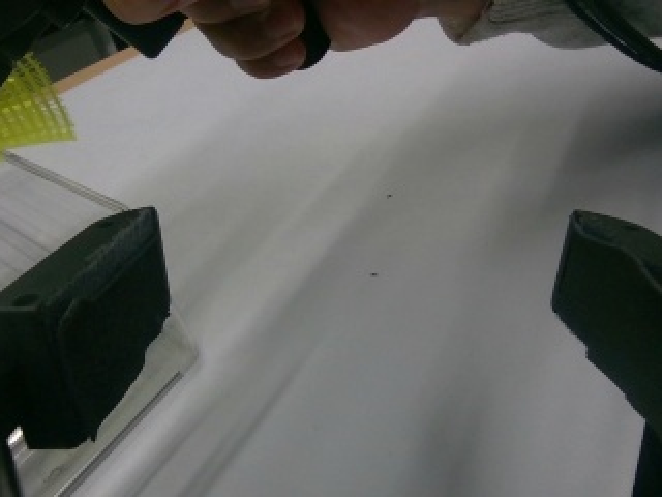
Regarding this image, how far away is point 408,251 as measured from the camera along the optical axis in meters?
0.227

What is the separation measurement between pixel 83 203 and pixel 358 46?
0.687 ft

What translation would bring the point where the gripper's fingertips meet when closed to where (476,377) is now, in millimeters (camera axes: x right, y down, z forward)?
(52, 55, 65)

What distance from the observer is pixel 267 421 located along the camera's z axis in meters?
0.171

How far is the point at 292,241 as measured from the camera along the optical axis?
0.242 m

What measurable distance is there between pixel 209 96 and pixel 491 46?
25.3cm

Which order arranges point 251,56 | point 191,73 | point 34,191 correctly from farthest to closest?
point 191,73 > point 34,191 > point 251,56

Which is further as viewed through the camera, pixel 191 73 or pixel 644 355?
pixel 191 73

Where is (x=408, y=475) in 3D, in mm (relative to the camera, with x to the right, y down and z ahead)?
(26, 76, 151)

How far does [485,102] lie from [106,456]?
31.3cm

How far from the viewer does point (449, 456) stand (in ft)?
0.504

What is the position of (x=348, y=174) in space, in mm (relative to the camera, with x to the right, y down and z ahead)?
(11, -46, 280)

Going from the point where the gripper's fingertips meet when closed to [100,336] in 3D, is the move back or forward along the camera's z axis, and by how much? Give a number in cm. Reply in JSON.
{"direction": "back", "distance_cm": 3.4}

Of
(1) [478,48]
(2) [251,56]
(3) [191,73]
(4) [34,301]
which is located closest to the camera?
(4) [34,301]

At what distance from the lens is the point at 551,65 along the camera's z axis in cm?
35.8

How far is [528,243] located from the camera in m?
0.221

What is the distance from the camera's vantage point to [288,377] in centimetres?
18.3

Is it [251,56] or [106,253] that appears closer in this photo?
[106,253]

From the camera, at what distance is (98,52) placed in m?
1.638

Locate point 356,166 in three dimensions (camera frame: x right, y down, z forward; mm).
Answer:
(16, -52, 287)

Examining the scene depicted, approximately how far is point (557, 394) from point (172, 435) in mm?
145

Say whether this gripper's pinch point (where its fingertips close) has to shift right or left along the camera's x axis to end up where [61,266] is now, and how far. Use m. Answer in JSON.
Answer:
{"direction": "left", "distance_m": 0.049}

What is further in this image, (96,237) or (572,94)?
(572,94)

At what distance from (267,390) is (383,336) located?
53mm

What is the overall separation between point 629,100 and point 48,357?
36.5 cm

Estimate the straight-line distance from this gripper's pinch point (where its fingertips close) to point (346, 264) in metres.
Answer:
0.119

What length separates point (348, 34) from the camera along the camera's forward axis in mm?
177
